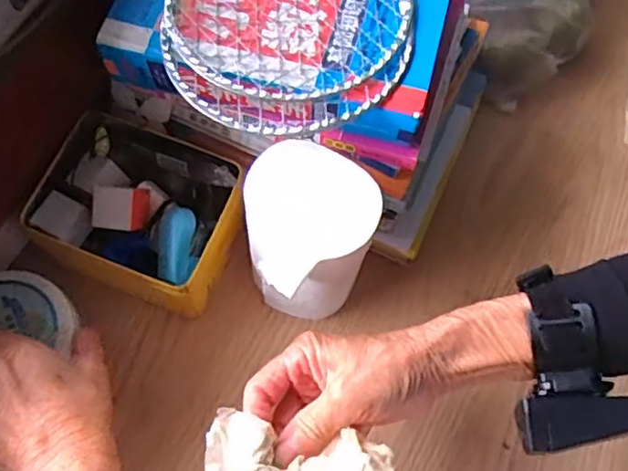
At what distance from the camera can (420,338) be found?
357 mm

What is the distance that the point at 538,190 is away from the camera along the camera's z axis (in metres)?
0.54

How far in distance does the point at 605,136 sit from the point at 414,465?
0.35m

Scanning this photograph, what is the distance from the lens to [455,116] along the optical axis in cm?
52.0

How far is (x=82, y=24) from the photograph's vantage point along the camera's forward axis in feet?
1.43

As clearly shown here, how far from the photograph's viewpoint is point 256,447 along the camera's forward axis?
326 mm

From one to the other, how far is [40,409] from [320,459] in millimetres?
157

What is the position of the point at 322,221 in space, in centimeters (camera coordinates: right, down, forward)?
(0.5, -0.9, 37.2)

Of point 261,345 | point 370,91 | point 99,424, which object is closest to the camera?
point 99,424

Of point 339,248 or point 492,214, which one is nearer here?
point 339,248

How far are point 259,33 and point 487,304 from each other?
0.22 metres

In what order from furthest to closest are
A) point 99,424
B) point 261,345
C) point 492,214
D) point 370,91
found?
1. point 492,214
2. point 261,345
3. point 370,91
4. point 99,424

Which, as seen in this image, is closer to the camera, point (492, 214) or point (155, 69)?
point (155, 69)

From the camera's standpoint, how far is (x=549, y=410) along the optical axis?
0.35 m

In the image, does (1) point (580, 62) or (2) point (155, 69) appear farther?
(1) point (580, 62)

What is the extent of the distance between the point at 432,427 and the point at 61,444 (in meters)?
0.27

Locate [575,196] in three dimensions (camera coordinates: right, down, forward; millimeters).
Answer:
(233, -35, 543)

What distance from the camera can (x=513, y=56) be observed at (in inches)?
21.55

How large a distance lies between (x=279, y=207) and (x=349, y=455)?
15.2cm

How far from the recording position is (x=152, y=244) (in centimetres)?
44.7

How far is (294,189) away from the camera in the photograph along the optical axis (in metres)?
0.38

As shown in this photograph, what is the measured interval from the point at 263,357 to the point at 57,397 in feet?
0.57

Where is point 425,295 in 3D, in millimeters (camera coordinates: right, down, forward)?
(94, 50, 509)
